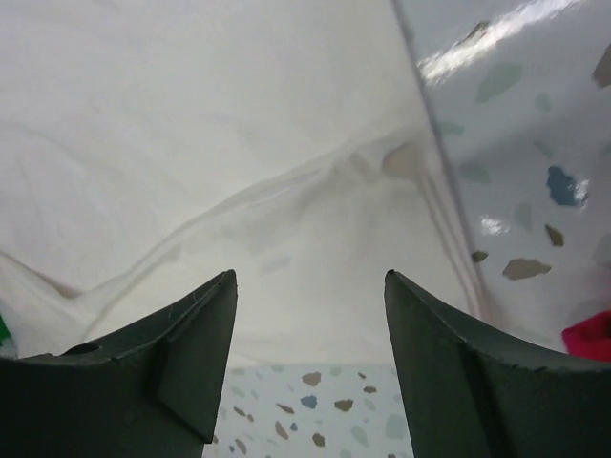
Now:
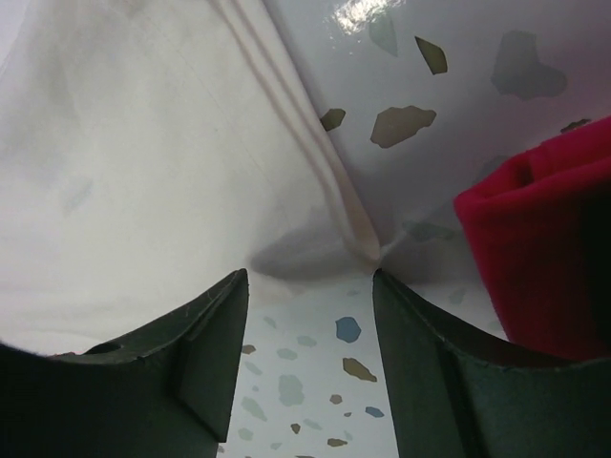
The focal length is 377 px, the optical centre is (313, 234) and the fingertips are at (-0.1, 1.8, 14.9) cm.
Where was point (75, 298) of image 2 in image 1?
[246, 330]
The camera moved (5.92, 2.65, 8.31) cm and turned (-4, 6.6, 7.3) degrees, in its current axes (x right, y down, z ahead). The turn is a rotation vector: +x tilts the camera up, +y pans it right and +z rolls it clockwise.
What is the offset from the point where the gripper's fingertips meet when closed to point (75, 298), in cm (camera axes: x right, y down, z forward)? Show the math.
Match in image 1: (246, 330)
Lens distortion: small
Corrected for the turn = (246, 330) rotated by (4, -6.6, -7.3) degrees = (213, 315)
Shift in x = 213 − 75 = 138 px
Pixels from centre = 213 − 313 = -100 px
Depth = (focal length × move right − pixels from centre × move ahead) / shift = (377 × 5.92 − (-100) × 8.31) / 138 = (2231.84 − (-831)) / 138 = 3062.84 / 138 = 22.2 cm
Right of the camera ≈ -14.2 cm
Down from the camera ≈ 3.8 cm
Offset = (right, down, depth) − fingertips = (-14.2, 3.8, 22.2) − (-0.1, 1.8, 14.9) = (-14.1, 2.0, 7.3) cm
Would closing now pinch that exact spot? no
